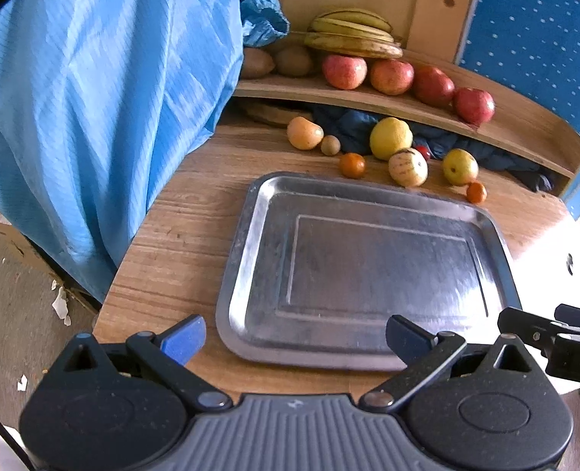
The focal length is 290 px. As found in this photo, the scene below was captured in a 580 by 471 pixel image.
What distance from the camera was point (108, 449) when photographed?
0.114 ft

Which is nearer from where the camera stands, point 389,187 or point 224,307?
point 224,307

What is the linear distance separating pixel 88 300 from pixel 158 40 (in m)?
0.803

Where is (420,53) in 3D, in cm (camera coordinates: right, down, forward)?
(20.9, -29.9, 35.5)

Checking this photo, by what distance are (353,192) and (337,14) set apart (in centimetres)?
28.3

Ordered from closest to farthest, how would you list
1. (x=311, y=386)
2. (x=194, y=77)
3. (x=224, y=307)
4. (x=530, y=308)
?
(x=311, y=386), (x=224, y=307), (x=530, y=308), (x=194, y=77)

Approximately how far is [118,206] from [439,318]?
350 mm

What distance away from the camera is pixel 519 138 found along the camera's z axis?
35.7 cm

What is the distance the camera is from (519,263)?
0.268 m

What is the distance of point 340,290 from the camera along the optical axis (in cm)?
24.0

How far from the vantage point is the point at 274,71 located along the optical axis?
0.387 meters

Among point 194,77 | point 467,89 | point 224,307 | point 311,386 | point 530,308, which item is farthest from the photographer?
point 467,89

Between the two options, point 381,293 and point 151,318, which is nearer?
point 151,318

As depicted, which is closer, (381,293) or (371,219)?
(381,293)

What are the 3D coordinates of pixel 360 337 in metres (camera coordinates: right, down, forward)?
(0.057, 0.082, 0.212)

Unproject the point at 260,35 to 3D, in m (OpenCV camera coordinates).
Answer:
(-0.043, -0.287, 0.330)

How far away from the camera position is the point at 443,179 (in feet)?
1.168

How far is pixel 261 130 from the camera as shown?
40.0 cm

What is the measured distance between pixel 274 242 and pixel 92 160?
20.8 centimetres

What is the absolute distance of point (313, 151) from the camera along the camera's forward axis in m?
0.370

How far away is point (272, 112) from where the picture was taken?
391mm

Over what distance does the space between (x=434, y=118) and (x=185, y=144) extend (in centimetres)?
33.5

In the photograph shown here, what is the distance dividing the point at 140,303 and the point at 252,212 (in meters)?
0.134
